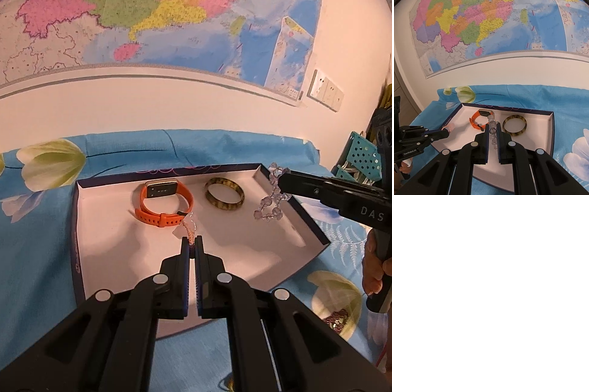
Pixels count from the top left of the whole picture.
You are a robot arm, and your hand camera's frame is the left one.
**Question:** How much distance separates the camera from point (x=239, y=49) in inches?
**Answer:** 9.8 inches

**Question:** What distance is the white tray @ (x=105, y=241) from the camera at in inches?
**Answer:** 6.9 inches

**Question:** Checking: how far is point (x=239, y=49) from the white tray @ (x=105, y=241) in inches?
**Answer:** 14.3 inches

